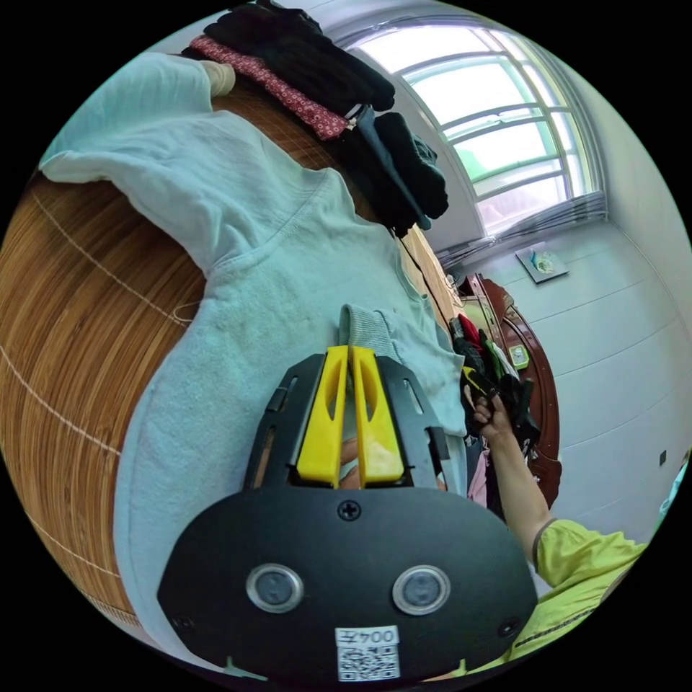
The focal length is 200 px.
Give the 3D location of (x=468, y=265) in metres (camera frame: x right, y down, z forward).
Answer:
(1.916, -1.370, 2.736)

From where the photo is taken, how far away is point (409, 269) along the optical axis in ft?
2.11

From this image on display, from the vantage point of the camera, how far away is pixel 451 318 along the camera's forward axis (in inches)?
46.49

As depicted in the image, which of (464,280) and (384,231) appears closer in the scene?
(384,231)

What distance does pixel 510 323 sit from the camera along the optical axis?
1.90 meters

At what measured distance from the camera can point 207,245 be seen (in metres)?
0.10

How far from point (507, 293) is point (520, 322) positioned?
50.8cm

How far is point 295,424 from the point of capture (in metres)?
0.07

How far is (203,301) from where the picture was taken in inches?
3.85

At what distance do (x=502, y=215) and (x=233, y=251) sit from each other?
3.67 metres

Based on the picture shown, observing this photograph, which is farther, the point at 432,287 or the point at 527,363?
the point at 527,363

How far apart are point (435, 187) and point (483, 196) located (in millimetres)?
2742

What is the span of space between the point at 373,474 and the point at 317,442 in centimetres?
2.3

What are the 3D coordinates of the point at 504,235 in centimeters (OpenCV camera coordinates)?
(233.2, -173.3, 218.7)

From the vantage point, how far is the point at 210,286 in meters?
0.10

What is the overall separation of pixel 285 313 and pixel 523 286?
3.18 m

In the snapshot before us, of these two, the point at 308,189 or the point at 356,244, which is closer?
the point at 308,189

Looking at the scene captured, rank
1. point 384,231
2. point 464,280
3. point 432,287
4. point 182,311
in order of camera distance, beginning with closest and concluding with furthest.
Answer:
point 182,311
point 384,231
point 432,287
point 464,280

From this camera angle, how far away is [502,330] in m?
1.91

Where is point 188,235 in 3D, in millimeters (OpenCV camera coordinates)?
(-102, -74, 93)

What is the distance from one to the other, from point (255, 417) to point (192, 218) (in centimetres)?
13.2

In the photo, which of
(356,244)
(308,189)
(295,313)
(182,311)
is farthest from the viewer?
(356,244)

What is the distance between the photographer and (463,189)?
6.041 ft
